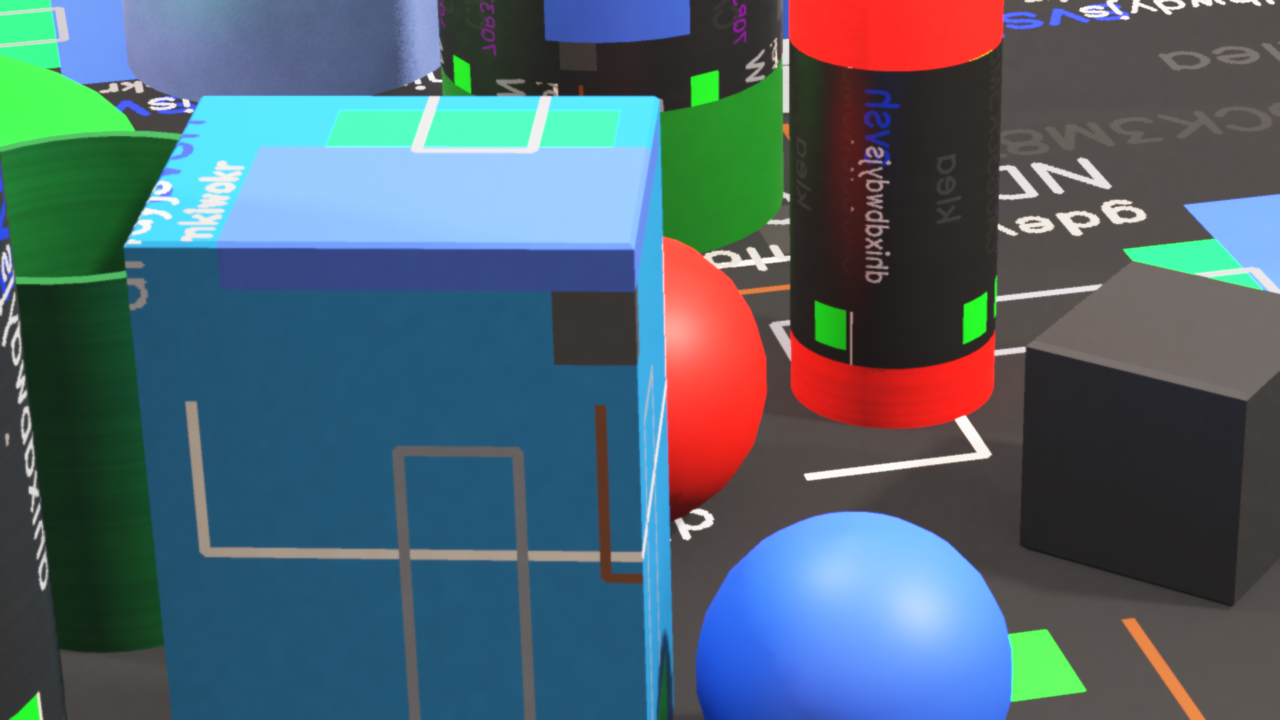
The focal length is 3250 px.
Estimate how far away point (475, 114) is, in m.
0.564
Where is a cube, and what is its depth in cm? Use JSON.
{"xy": [1157, 433], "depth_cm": 64.9}
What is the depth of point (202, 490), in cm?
53.6
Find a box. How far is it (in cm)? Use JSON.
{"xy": [408, 408], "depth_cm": 52.7}
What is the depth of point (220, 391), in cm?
52.8
